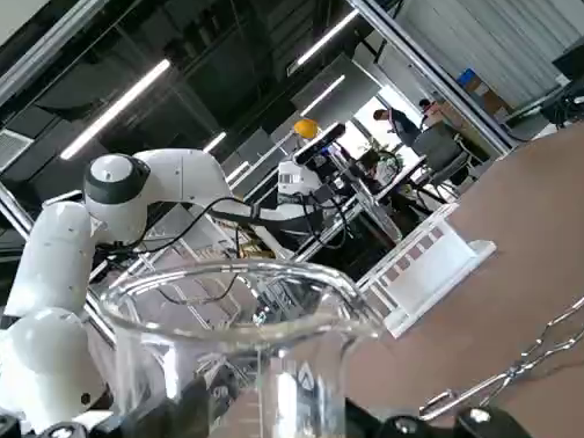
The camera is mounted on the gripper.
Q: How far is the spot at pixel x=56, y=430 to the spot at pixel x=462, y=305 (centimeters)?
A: The spot at pixel x=56, y=430 and the spot at pixel x=462, y=305 sit about 61.6 cm from each other.
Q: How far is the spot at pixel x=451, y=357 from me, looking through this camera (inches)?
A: Seen from the camera, the spot at pixel x=451, y=357 lies at a depth of 21.2 in.
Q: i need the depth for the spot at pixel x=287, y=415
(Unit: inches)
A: The camera is separated from the spot at pixel x=287, y=415 by 4.5 in.
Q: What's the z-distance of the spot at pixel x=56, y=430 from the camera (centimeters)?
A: In camera coordinates, the spot at pixel x=56, y=430 has a depth of 9.7 cm.
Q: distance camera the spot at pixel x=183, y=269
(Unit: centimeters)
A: Along the camera's viewing axis, the spot at pixel x=183, y=269 is 14.8 cm out.
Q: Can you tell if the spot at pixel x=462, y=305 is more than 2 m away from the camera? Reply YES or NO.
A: NO
